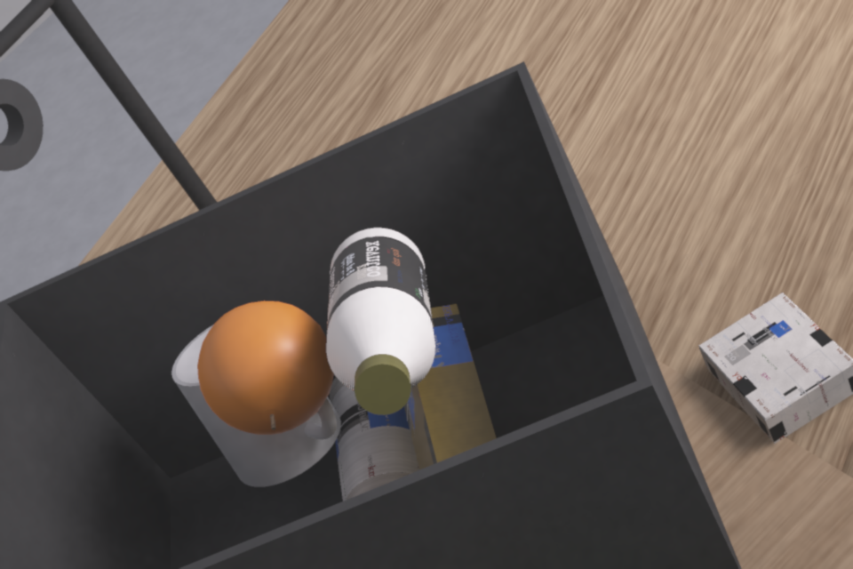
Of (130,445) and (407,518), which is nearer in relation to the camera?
(407,518)

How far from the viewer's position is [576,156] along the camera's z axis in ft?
3.646

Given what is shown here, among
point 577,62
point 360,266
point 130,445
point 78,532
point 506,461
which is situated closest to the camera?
point 506,461

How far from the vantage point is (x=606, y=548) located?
0.696 m

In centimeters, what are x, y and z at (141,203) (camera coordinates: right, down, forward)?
(-29.7, -8.5, 134.9)

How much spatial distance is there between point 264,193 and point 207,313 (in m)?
0.113

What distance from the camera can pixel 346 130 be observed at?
4.214 feet

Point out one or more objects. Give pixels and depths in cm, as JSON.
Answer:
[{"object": "box", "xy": [779, 367], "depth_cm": 83.7}]

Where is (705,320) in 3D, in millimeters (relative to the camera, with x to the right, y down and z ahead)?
(200, 26, 928)

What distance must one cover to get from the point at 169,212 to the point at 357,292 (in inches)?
24.62

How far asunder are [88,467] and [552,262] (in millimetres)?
364

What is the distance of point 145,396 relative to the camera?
977mm

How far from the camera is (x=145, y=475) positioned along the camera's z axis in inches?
39.30

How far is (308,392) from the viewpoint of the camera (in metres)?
0.774

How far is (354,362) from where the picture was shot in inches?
27.69

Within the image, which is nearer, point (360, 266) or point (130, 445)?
point (360, 266)

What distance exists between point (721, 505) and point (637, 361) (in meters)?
0.229

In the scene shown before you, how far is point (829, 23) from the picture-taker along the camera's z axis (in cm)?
109.3
